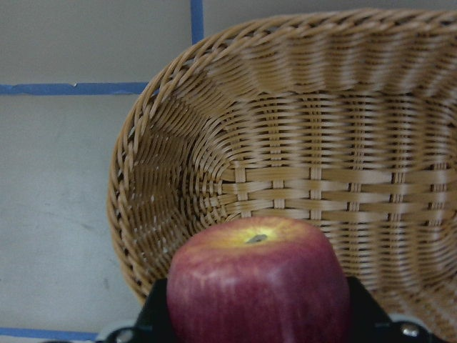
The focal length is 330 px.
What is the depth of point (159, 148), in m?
0.240
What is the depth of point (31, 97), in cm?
28.9
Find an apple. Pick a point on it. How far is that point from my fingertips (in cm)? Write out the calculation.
Where the fingertips would meet: pixel (254, 291), depth ≈ 16.0 cm
Apple: pixel (255, 279), depth ≈ 12.1 cm
Forward = object depth − fingertip depth = 12.1 − 16.0 = -3.9 cm
Right of the fingertips ≈ -0.2 cm
Down from the fingertips ≈ -1.9 cm
Distance = √(forward² + right² + down²) = √((-3.9)² + (-0.2)² + (-1.9)²) = 4.3 cm
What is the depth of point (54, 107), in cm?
28.9
